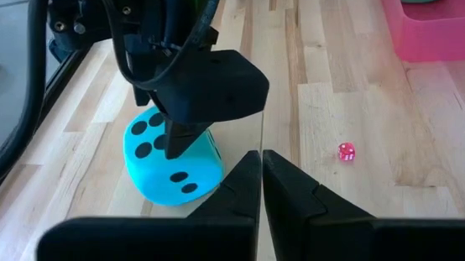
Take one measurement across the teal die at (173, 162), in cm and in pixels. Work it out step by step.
Physical size ~ 10.4 cm
Edge pixels: (150, 108), (190, 201)
Size in pixels = sqrt((190 - 150)**2 + (201 - 108)**2) = 101 px
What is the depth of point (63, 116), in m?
0.433
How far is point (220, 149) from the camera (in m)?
0.328
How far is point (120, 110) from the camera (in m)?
0.412
